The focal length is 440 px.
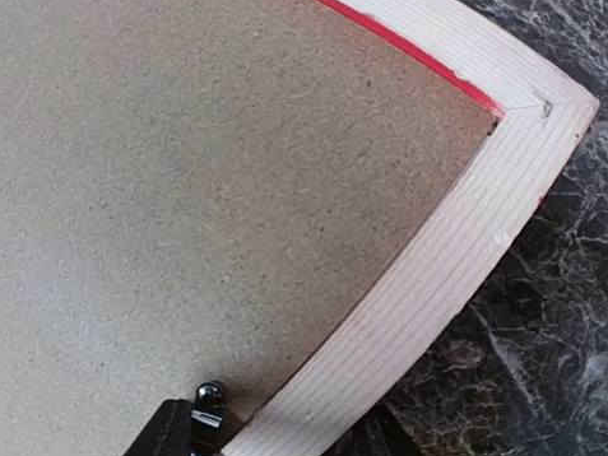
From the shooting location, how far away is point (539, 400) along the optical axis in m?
0.091

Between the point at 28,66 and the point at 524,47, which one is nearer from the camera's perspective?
the point at 524,47

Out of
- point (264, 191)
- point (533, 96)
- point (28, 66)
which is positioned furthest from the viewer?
point (28, 66)

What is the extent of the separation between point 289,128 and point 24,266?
0.094 m

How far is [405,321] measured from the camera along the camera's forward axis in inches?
3.36

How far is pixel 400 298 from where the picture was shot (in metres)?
0.086

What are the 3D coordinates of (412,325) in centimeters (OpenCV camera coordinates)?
(2.2, 2.0, 8.5)

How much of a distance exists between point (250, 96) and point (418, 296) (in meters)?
0.063

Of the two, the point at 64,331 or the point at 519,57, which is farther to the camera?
the point at 64,331

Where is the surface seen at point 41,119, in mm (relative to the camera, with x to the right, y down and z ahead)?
(-85, -35, 121)

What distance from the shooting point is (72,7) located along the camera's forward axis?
0.122 metres

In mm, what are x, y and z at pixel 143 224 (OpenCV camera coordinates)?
(-42, -1, 110)

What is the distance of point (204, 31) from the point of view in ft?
0.361

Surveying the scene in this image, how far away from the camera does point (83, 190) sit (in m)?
0.115

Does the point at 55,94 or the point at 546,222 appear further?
the point at 55,94

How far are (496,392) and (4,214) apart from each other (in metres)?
0.156

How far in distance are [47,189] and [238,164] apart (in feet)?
0.212

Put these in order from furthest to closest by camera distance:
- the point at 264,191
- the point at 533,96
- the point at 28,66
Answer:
the point at 28,66 > the point at 264,191 > the point at 533,96

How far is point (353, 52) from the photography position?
101mm

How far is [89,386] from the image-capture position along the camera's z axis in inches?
4.40

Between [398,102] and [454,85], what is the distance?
0.046ft

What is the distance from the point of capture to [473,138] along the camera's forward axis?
93 millimetres

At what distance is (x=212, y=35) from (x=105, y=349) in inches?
3.66
